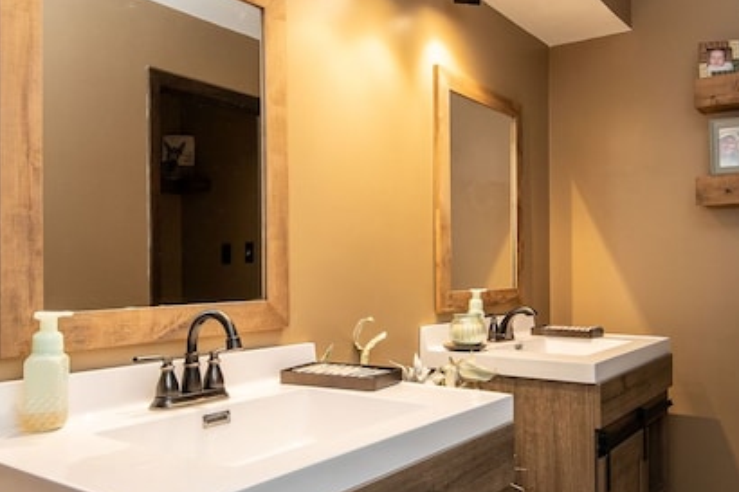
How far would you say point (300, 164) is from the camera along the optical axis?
69.5 inches

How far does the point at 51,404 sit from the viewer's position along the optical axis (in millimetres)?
1146

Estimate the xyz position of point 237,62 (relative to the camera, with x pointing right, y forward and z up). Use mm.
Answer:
(-315, 1643, 444)

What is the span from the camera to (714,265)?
102 inches

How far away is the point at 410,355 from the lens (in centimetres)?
212

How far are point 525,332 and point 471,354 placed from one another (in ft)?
2.18

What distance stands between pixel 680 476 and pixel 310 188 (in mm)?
2048

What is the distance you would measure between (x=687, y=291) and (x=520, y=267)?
2.39 feet

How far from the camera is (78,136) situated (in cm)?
134

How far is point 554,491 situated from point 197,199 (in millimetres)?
1300

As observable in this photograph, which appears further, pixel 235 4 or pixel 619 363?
pixel 619 363

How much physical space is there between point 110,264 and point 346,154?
0.77 meters

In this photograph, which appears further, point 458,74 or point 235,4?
point 458,74

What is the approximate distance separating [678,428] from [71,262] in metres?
2.44

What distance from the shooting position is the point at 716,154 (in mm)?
2541

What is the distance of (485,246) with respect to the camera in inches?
100

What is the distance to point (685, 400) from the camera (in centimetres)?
264

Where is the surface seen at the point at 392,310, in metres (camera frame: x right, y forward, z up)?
(0.07, 2.06, -0.21)

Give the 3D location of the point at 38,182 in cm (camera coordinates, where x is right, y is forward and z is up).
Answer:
(-59, 126, 11)

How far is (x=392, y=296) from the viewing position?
2059 mm

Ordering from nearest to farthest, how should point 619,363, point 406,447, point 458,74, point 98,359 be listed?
point 406,447 < point 98,359 < point 619,363 < point 458,74

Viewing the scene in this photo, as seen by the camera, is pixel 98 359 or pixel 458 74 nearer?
pixel 98 359

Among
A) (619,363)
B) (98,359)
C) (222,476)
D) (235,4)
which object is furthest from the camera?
(619,363)
